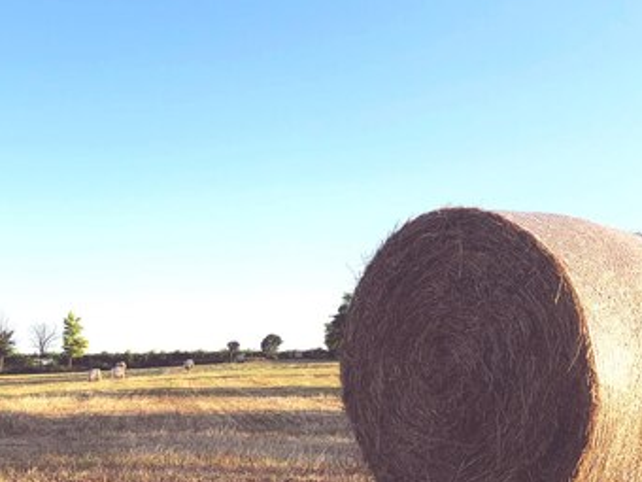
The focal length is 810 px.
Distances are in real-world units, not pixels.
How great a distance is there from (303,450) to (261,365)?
49.1 meters

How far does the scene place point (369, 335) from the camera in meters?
7.83

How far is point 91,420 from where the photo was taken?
56.7 feet

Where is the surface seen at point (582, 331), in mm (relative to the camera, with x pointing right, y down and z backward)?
(1900, 668, -6186)

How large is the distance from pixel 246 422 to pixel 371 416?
31.5 feet

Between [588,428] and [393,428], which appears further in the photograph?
[393,428]

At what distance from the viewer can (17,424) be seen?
1647 centimetres

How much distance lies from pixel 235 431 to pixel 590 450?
9701 millimetres

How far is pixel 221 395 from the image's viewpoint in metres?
25.9

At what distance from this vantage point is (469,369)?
6978 millimetres

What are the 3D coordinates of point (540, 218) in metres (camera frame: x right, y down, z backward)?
(1.88, -0.19, -7.25)

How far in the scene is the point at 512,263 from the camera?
6798 millimetres

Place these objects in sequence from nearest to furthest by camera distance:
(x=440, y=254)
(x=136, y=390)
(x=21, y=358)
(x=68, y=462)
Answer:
(x=440, y=254) → (x=68, y=462) → (x=136, y=390) → (x=21, y=358)

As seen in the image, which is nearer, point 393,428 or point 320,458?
point 393,428

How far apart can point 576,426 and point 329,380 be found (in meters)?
29.5

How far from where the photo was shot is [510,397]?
22.0 feet

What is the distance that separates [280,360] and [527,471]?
6683 centimetres

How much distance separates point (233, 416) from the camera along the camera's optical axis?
717 inches

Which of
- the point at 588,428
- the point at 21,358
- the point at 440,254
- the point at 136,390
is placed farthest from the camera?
the point at 21,358

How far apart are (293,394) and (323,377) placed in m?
12.0

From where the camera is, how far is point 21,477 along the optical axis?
8.81 m

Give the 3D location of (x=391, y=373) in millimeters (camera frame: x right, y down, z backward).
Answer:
(645, 1234, -7632)
